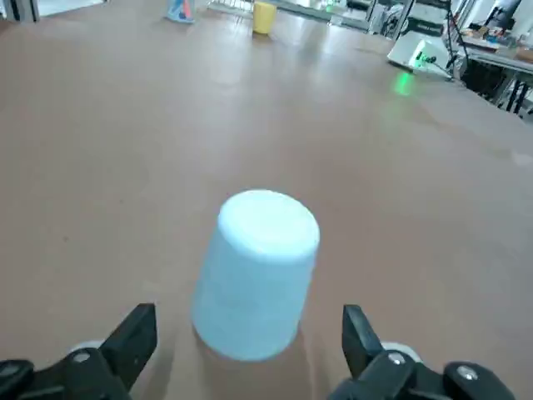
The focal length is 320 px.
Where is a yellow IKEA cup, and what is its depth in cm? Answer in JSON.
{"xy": [263, 24], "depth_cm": 107.6}
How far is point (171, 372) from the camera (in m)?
0.180
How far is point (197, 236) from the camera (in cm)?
26.7
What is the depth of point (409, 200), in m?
0.391
